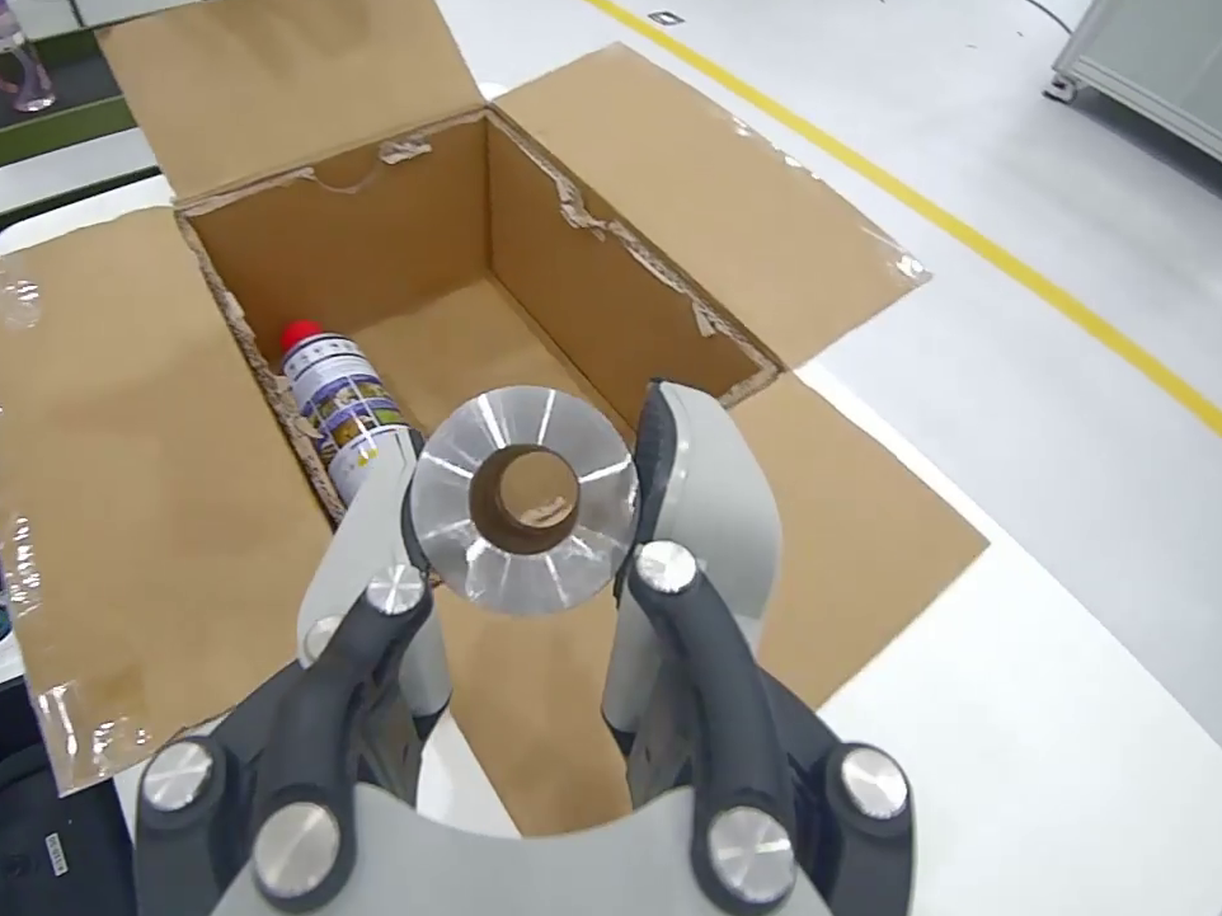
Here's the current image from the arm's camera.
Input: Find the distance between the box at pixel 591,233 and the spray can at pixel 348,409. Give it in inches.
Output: About 7.8in.
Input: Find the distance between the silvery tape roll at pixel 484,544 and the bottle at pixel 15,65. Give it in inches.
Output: About 53.2in.
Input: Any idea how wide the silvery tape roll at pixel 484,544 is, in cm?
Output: About 4.2cm.
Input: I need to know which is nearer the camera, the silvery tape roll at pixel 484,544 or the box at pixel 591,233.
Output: The silvery tape roll.
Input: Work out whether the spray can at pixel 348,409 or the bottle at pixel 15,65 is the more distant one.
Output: The bottle.
